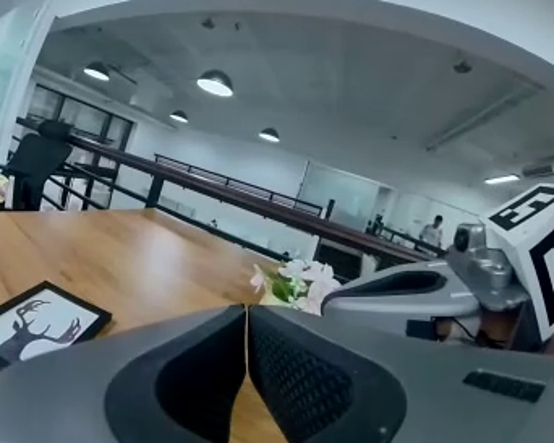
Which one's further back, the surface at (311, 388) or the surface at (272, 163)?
The surface at (272, 163).
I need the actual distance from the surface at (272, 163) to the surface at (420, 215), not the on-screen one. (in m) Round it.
Approx. 3.6 m.
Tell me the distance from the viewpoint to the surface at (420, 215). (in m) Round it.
Approx. 5.4 m.
